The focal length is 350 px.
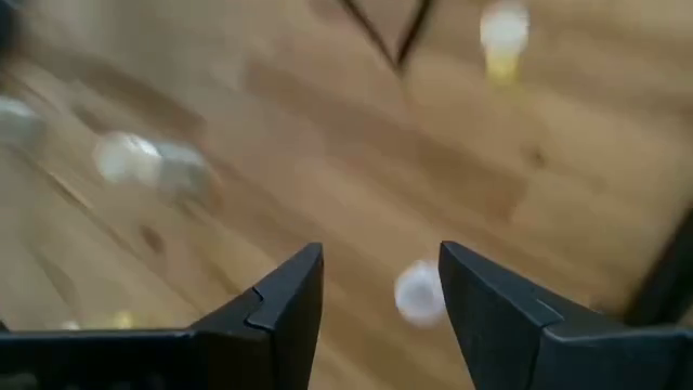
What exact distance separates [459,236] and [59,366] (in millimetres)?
264

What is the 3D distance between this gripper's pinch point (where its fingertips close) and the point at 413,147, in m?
0.193

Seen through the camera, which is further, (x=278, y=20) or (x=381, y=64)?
(x=278, y=20)

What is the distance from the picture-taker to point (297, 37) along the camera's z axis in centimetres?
33.2

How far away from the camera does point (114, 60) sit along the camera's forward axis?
427mm

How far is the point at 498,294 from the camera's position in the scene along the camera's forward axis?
7.2 centimetres

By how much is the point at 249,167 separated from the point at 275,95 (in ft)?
0.242

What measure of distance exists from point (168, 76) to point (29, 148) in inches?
10.48

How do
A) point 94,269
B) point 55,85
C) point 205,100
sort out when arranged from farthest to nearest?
point 55,85, point 94,269, point 205,100

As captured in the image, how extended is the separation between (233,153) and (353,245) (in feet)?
0.513

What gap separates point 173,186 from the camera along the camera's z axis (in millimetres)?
383

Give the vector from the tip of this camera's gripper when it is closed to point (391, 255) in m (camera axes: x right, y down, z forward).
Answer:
(0.022, 0.030, 0.183)

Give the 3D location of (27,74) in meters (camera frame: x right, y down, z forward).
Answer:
(-0.459, -0.172, 0.492)

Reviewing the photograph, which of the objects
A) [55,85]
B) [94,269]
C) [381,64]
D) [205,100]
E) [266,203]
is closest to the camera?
[381,64]

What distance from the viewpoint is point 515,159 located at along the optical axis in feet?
0.857

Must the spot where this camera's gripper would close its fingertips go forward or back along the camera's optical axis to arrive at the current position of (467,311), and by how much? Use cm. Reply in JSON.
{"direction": "back", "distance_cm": 2.2}

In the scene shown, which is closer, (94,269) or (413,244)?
(413,244)

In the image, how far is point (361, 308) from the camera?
30.0 cm

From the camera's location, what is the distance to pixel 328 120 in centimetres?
31.8

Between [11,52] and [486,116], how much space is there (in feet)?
2.170

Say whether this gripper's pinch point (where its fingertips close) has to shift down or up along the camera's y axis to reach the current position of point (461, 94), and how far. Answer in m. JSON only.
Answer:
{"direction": "up", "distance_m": 0.098}

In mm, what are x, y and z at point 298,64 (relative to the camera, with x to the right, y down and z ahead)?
(-51, -124, 331)

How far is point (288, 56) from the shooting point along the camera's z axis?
0.335 meters

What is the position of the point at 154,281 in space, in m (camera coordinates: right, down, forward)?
(-0.220, 0.094, 0.388)

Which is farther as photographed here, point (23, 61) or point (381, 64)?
point (23, 61)

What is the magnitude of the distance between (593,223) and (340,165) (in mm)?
197

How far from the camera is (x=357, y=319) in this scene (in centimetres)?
30.1
